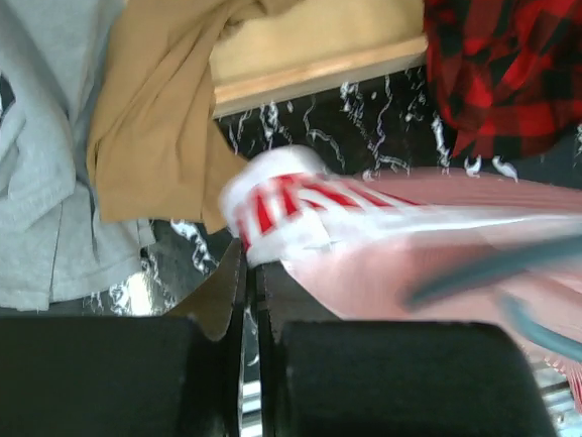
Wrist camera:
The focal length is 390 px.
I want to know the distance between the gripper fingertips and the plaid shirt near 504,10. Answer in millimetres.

~416mm

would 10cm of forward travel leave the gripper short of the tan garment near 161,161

yes

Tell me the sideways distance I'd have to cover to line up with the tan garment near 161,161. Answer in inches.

left 3.5in

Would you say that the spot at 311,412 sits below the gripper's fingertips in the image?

yes

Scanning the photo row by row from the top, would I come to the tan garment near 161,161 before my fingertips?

yes

